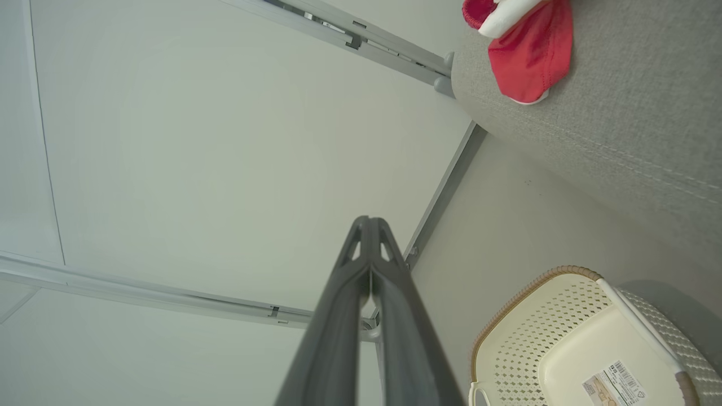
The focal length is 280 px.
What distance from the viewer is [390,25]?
69.6 cm

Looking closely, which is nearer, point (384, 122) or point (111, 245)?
point (384, 122)

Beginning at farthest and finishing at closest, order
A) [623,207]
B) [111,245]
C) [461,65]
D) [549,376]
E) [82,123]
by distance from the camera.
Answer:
[111,245], [82,123], [549,376], [461,65], [623,207]

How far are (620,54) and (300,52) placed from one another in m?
0.695

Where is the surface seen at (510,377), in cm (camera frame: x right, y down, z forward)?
(26.6, 31.0, 48.0)

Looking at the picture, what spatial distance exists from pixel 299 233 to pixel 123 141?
22.76 inches

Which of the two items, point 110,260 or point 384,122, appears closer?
point 384,122

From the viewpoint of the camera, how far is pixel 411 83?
0.767 metres

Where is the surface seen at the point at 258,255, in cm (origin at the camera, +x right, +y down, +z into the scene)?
(-36.6, 19.1, 98.9)

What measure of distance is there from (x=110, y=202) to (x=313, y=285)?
0.724 metres

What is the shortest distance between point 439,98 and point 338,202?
17.41 inches

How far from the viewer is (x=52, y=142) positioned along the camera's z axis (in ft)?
2.454

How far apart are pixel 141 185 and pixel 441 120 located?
0.935 m

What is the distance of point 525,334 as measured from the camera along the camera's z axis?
1.554 ft

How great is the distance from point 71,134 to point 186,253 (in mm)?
477

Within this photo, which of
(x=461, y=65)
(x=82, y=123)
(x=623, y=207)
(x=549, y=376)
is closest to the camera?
(x=623, y=207)

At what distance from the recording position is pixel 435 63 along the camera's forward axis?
2.448 ft

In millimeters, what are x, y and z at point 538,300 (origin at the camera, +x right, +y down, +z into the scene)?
(280, 154, 427)

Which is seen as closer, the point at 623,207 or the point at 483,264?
the point at 623,207

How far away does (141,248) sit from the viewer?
934 millimetres

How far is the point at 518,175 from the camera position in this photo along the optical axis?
701mm

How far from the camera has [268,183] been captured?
0.869 m

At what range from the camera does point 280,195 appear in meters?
0.890
